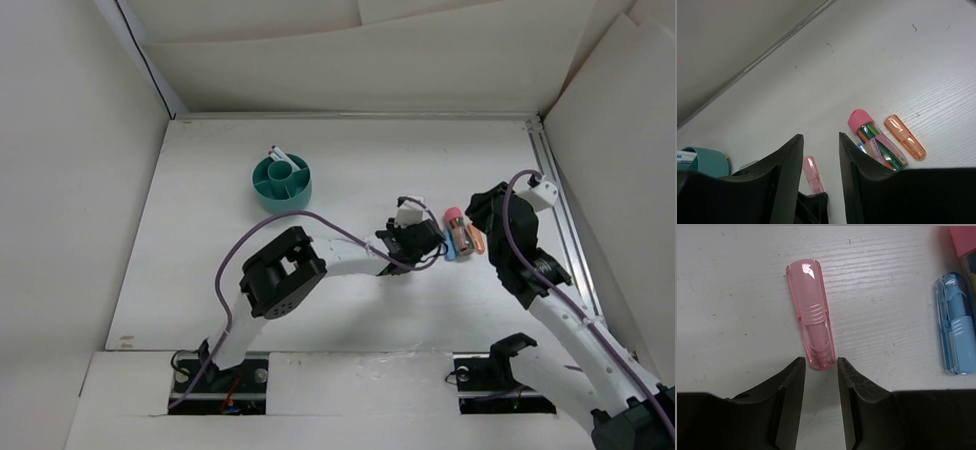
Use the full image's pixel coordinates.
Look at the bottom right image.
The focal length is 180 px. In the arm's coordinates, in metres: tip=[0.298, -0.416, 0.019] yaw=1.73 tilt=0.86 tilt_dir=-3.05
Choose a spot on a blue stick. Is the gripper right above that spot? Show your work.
Blue stick: pixel (956, 326)
Spot straight below the gripper: (820, 360)
Offset right in the picture ~ 0.108 m
Offset up in the picture ~ 0.027 m
Picture right, in the arm's axes = (cos(yaw), sin(yaw)) = (cos(1.73), sin(1.73)) = (-0.159, 0.987)
Picture up, in the arm's axes = (-sin(yaw), cos(yaw)) = (-0.987, -0.159)
Move = offset right * picture right + offset up * picture up = 0.108 * (-0.159, 0.987) + 0.027 * (-0.987, -0.159) = (-0.044, 0.102) m
New position = tip + move = (0.298, -0.416) + (-0.044, 0.102) = (0.254, -0.314) m
Distance to move = sqrt((-0.044)**2 + 0.102**2) = 0.111 m
Lined up (within 0.02 m)? 0.111 >= 0.02, so no
